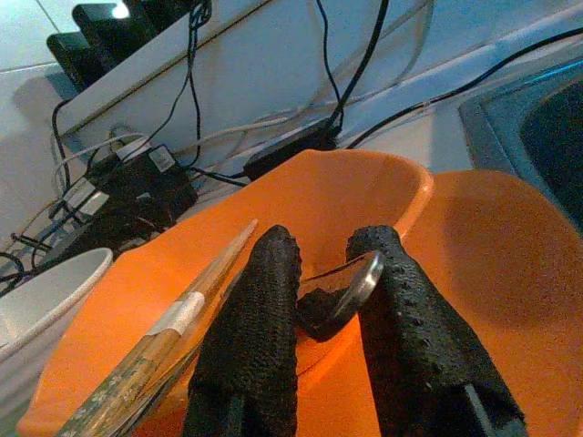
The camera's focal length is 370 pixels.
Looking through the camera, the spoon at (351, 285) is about 7.5 centimetres away.
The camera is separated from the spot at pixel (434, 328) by 6.4 centimetres.
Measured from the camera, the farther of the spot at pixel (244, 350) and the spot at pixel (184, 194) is the spot at pixel (184, 194).
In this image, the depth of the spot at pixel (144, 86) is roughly 57.5 centimetres.
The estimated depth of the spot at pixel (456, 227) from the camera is 19.5 centimetres.
